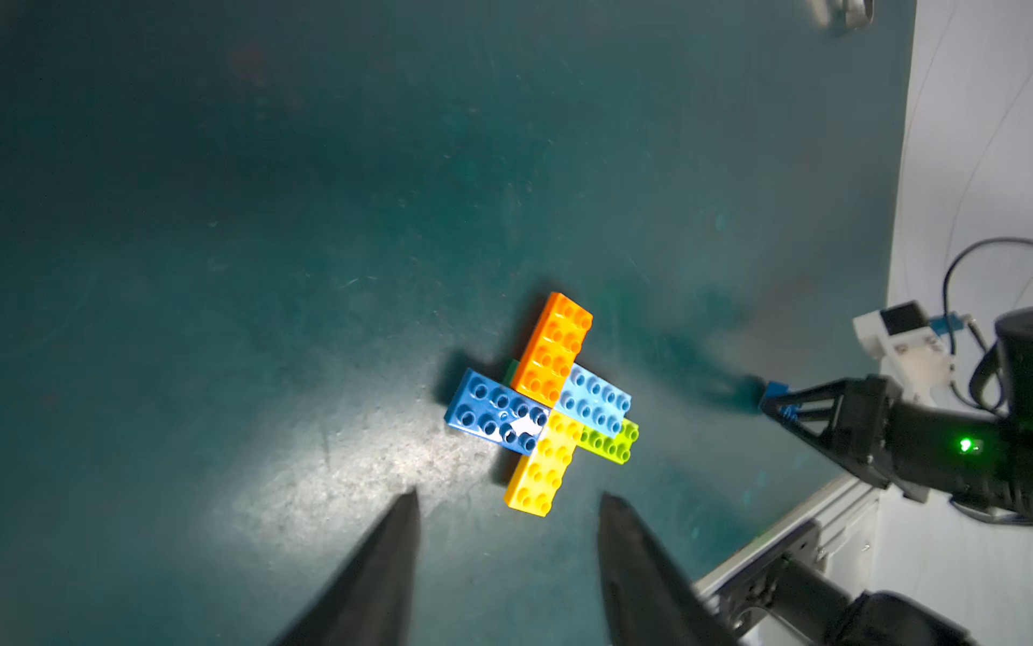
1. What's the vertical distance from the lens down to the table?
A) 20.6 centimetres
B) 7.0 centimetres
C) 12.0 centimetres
A
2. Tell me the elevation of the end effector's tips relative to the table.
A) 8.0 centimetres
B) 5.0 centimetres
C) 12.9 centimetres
C
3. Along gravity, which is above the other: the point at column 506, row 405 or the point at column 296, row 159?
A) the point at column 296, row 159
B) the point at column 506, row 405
B
